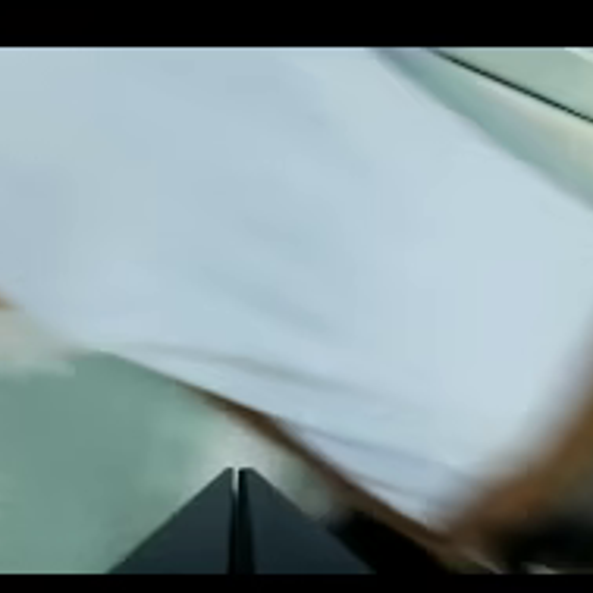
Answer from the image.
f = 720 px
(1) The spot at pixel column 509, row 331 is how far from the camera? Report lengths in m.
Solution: 0.412 m.
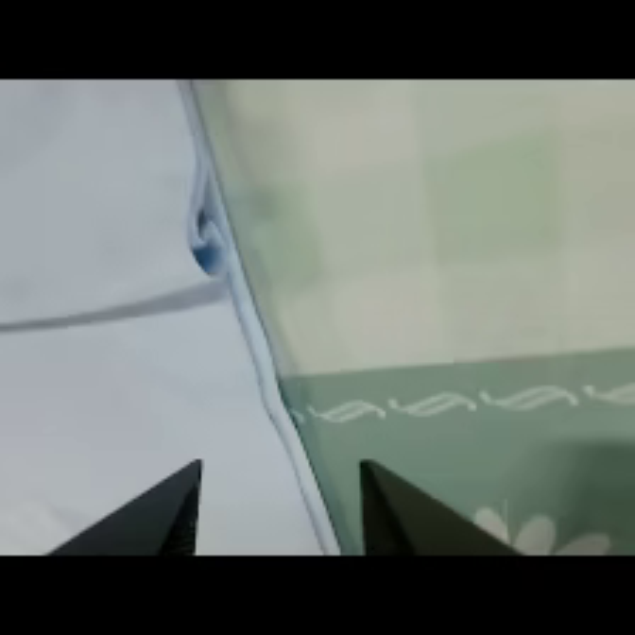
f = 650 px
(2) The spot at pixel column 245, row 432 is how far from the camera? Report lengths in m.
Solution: 0.310 m.
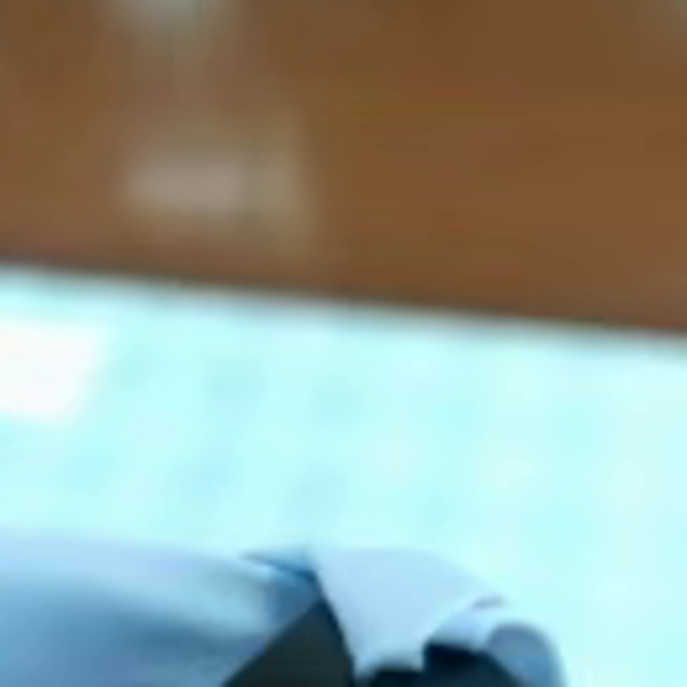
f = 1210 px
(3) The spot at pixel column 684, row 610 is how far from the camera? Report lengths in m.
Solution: 0.682 m.
